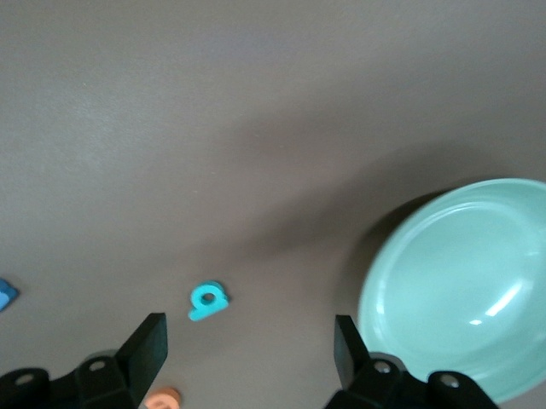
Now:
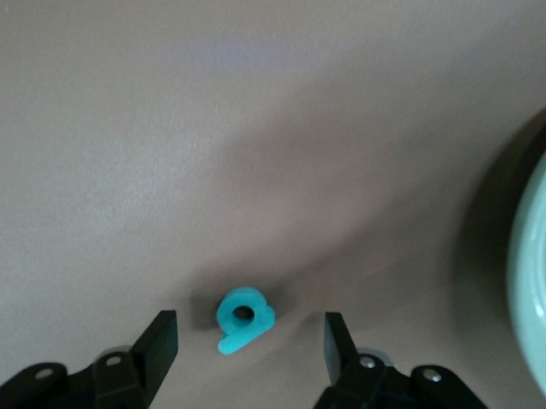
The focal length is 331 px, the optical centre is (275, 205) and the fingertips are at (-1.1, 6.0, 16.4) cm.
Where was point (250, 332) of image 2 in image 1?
[212, 309]
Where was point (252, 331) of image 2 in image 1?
[213, 309]
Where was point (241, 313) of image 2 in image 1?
[207, 296]
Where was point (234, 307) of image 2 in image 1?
[202, 293]
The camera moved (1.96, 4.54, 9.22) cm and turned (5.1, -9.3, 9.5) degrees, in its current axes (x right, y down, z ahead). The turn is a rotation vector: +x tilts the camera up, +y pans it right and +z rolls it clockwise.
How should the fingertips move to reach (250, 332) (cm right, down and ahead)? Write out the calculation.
Match in image 1: (212, 309)
Lens distortion: small
Corrected for the turn = (212, 309) rotated by (-5.1, 9.3, -9.5) degrees = (286, 345)
Shift in x = 286 - 250 = 36 px
Pixels from centre = 286 - 275 = 11 px
Depth = (focal length * move right - pixels from centre * move ahead) / shift = (331 * 1.96 - 11 * 9.22) / 36 = (648.76 - 101.42) / 36 = 547.34 / 36 = 15.2 cm
Right of the camera = (x - centre x) * depth / focal length = (250 - 275) * 15.2 / 331 = -1.1 cm
Down from the camera = (y - centre y) * depth / focal length = (332 - 205) * 15.2 / 331 = 5.8 cm
From the fingertips = (right, down, depth) - fingertips = (-1.1, 5.8, 15.2) - (-1.1, 6.0, 16.4) = (0.0, -0.2, -1.2) cm
Is that point where the fingertips would close? yes
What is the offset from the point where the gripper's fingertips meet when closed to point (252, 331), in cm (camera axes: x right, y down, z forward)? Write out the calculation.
Match in image 1: (213, 309)
Lens distortion: small
Corrected for the turn = (213, 309) rotated by (-5.1, 9.3, -9.5) degrees = (287, 345)
Shift in x = 287 - 252 = 35 px
Pixels from centre = 287 - 275 = 12 px
Depth = (focal length * move right - pixels from centre * move ahead) / shift = (331 * 1.96 - 12 * 9.22) / 35 = (648.76 - 110.64) / 35 = 538.12 / 35 = 15.4 cm
Right of the camera = (x - centre x) * depth / focal length = (252 - 275) * 15.4 / 331 = -1.1 cm
Down from the camera = (y - centre y) * depth / focal length = (331 - 205) * 15.4 / 331 = 5.9 cm
From the fingertips = (right, down, depth) - fingertips = (-1.1, 5.9, 15.4) - (-1.1, 6.0, 16.4) = (0.0, -0.1, -1.0) cm
Is that point where the fingertips would close? yes
